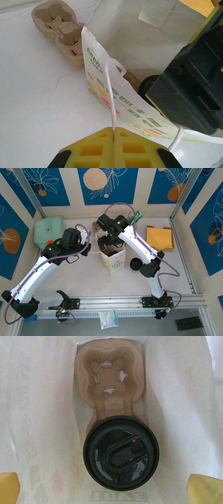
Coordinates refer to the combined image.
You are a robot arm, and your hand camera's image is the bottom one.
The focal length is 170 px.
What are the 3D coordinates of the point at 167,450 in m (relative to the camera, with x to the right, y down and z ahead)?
(0.062, 0.034, 0.192)

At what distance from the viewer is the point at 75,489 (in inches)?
8.73

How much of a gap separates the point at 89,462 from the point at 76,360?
0.513 feet

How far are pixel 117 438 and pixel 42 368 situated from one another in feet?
0.342

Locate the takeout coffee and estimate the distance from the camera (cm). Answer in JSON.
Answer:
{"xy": [121, 457], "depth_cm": 18.9}

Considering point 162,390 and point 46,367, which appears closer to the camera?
point 46,367

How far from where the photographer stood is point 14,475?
0.285ft

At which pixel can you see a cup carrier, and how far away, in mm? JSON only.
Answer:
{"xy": [108, 373], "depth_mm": 307}

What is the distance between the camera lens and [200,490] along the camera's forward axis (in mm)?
86

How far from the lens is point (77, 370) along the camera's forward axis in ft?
0.857

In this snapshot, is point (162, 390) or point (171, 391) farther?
point (162, 390)

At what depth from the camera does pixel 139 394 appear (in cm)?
27.7

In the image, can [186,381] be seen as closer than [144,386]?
Yes

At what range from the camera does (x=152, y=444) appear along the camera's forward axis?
0.194m

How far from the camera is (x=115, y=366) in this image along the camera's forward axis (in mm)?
304

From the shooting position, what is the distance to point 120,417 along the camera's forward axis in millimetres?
198

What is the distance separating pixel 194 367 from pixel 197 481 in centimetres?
7.5

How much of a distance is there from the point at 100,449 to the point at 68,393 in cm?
10.0

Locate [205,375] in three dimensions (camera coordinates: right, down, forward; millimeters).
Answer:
(57, -27, 107)
